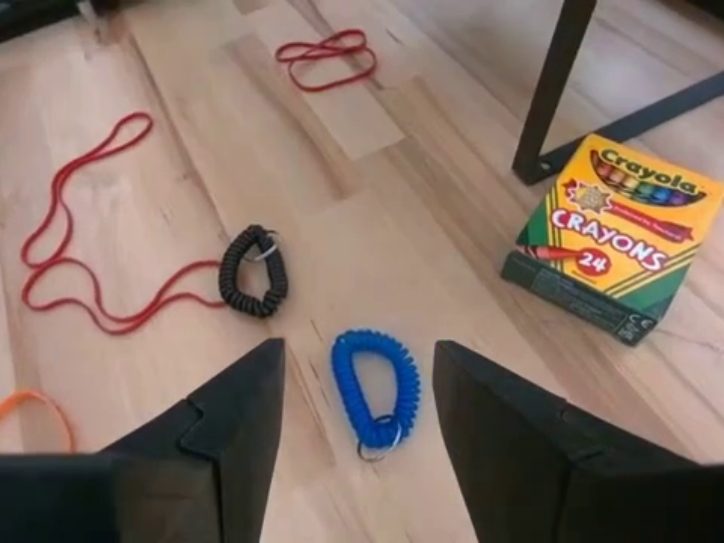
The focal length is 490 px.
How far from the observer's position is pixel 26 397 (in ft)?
0.799

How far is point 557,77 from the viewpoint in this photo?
23.7 centimetres

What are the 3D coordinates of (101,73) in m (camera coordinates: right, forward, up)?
(-0.216, 0.389, 0.165)

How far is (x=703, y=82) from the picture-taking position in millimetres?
341

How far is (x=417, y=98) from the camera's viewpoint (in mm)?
350

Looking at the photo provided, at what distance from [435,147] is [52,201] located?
260mm

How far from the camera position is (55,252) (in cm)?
29.2

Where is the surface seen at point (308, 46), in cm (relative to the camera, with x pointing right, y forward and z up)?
(-4.4, 38.9, 18.0)

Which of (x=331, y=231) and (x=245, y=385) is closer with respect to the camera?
(x=245, y=385)

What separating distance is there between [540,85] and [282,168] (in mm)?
160

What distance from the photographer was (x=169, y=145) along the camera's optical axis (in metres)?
0.339

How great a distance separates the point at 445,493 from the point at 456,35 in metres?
0.330

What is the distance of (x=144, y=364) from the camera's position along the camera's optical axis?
25.2 centimetres

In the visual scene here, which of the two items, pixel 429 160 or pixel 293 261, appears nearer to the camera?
pixel 293 261

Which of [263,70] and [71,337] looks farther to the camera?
[263,70]

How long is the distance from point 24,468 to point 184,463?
0.017 m

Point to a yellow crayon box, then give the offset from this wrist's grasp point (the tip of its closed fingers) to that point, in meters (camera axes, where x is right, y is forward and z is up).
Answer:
(616, 234), offset (0.122, 0.140, 0.037)

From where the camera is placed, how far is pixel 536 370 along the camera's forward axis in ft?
0.797
